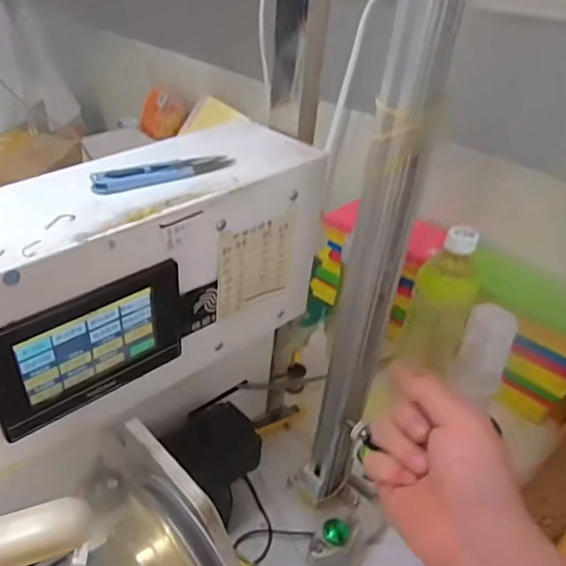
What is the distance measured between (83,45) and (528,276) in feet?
3.254

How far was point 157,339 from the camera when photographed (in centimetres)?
36.1

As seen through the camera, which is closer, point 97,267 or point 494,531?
point 97,267

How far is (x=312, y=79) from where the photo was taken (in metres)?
0.410

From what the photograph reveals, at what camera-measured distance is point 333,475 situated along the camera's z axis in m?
0.505

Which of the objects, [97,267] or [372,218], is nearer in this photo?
[97,267]

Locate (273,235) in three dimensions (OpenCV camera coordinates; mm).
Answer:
(-11, -34, 403)

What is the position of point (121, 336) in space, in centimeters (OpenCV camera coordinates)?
(-10.8, 3.6, 33.7)

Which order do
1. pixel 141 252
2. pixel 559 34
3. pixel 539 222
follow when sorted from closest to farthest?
1. pixel 141 252
2. pixel 559 34
3. pixel 539 222

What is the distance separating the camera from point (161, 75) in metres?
0.989

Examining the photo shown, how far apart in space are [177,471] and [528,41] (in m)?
0.536

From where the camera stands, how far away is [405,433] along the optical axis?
1.301ft

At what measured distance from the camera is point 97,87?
121.3 centimetres

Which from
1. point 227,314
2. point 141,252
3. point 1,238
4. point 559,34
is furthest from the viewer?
point 559,34

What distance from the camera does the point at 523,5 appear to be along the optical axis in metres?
0.585

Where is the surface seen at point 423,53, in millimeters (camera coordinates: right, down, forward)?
(68, -116, 299)

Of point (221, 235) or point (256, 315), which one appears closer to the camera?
point (221, 235)

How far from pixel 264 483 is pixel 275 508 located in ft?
0.093

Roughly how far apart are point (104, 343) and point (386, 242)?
196 mm

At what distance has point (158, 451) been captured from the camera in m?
0.333

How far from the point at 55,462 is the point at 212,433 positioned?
0.172 m

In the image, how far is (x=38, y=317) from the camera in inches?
11.20

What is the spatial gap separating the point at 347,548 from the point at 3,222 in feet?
1.291
